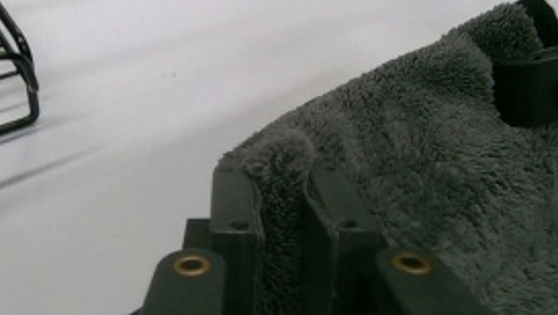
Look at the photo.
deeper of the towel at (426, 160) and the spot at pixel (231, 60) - The spot at pixel (231, 60).
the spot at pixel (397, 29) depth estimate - 340 millimetres.
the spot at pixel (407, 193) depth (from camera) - 152 millimetres.
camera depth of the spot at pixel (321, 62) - 288 millimetres.
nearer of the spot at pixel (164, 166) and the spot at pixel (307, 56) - The spot at pixel (164, 166).
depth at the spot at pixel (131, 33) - 254 millimetres.
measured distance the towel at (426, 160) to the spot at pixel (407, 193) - 13 millimetres.
